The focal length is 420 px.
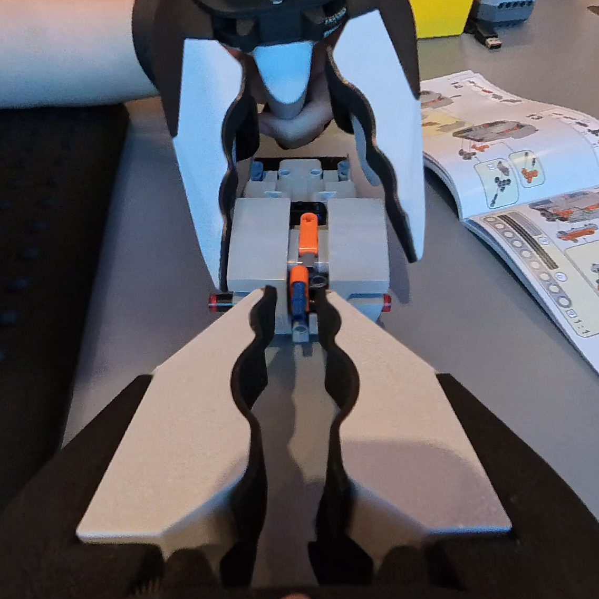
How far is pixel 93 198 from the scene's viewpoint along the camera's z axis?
265mm

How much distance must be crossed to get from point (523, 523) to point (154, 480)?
5.9cm

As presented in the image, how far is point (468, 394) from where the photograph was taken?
8.8 centimetres

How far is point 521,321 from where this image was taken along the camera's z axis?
0.211 metres

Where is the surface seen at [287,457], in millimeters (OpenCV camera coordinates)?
(-5, 64, 168)

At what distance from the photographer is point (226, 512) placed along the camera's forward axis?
66 millimetres

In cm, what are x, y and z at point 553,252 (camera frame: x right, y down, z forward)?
(13.7, -2.5, 23.1)

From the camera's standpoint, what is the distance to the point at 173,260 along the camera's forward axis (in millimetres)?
246

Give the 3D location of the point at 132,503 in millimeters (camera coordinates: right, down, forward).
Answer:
(-27, 33, 66)

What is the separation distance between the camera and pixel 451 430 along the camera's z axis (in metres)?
0.079

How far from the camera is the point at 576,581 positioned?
0.055m

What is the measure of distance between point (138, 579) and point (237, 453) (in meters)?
0.024

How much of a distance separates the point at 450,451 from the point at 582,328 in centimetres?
16.8

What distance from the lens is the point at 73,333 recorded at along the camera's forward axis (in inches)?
7.96

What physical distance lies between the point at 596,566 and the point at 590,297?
0.632ft

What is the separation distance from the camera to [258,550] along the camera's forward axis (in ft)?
0.478
